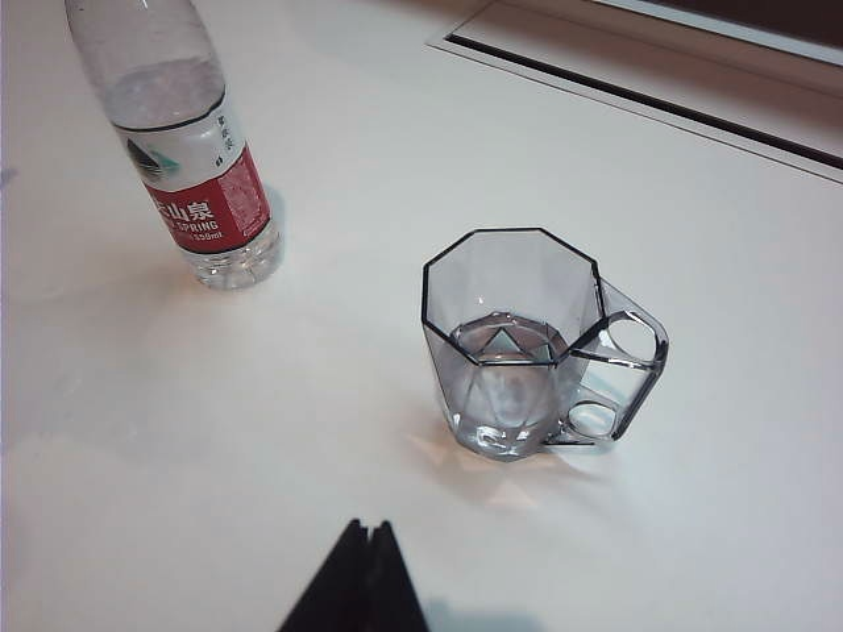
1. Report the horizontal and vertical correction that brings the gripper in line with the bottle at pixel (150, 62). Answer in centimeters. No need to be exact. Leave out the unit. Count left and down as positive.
+13, -3
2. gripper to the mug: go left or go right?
right
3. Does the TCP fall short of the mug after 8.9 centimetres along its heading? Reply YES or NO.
YES
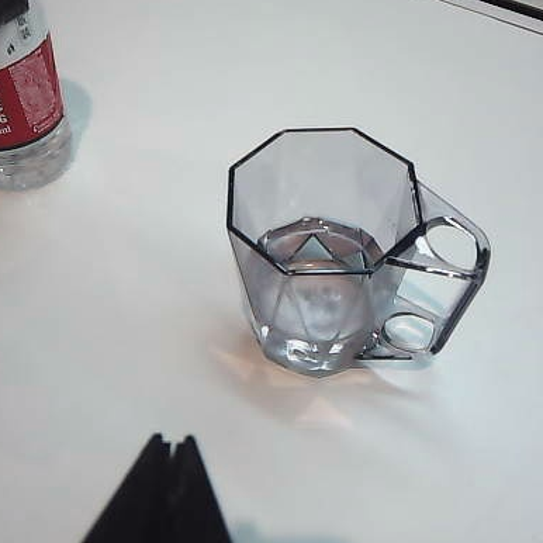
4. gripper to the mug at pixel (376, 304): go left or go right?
right
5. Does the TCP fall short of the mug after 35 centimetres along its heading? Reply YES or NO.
NO
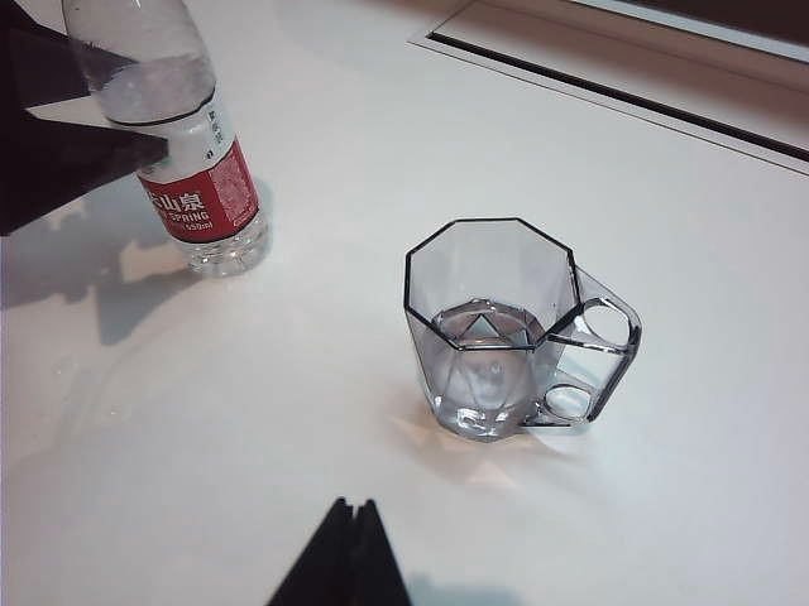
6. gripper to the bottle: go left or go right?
left
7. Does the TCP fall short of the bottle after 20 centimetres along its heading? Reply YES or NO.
YES
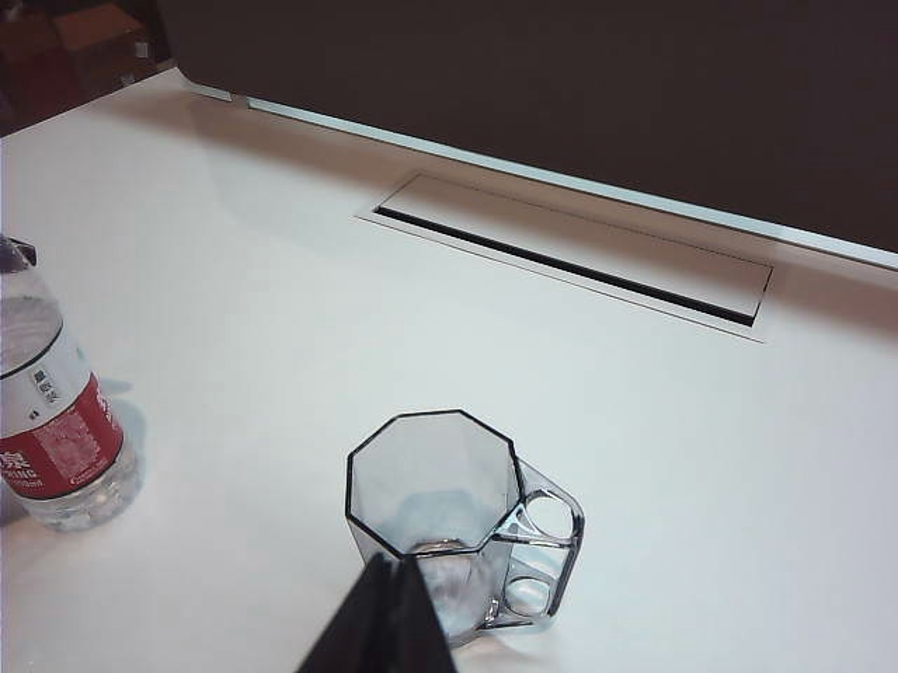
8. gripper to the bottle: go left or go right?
left
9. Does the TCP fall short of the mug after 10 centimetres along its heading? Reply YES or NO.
YES
